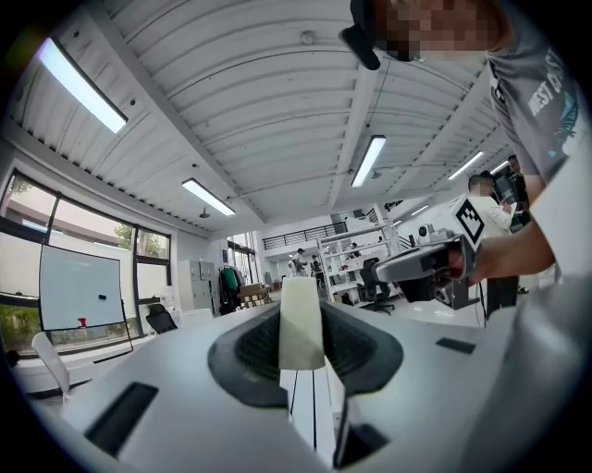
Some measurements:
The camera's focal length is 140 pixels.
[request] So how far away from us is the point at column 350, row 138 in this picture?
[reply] 1.64 m
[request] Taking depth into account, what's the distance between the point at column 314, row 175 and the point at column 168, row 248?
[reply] 3.81 m
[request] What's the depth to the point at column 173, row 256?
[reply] 2.68 m
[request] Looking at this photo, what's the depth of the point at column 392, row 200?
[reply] 3.74 m
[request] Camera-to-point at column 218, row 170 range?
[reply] 1.74 m
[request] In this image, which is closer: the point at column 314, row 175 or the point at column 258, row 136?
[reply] The point at column 258, row 136
